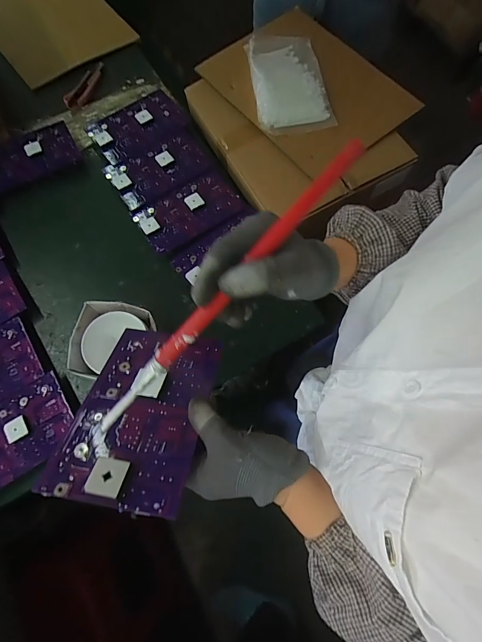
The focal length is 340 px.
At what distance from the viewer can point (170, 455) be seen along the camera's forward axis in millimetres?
316

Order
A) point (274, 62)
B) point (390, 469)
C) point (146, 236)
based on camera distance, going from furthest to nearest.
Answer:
point (274, 62), point (146, 236), point (390, 469)

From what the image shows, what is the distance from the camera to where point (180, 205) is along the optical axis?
65.7cm

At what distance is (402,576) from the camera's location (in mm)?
188

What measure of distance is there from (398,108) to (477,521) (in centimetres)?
80.8

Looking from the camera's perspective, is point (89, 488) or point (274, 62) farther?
point (274, 62)

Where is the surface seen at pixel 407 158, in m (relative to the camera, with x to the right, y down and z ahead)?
(0.327, -0.321, 0.670)

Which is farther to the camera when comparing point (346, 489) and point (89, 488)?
point (89, 488)

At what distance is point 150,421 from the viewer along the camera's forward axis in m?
0.339

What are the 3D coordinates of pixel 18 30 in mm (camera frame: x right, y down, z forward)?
(-520, -679, 794)

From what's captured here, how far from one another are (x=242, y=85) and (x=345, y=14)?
0.321 metres

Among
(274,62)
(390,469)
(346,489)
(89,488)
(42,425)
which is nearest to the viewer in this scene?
(390,469)

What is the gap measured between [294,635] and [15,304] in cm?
124.1

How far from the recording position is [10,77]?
0.767 metres

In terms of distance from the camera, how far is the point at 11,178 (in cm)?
67.1

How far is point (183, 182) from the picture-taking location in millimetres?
679

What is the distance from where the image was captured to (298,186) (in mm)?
653

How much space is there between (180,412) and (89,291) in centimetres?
39.5

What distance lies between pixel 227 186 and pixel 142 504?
582 millimetres

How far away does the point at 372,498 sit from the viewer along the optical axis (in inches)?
8.45

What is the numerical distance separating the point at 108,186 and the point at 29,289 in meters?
0.253

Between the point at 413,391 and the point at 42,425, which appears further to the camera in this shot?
the point at 42,425

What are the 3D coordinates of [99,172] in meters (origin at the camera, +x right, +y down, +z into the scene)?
(-0.288, -0.301, 0.691)
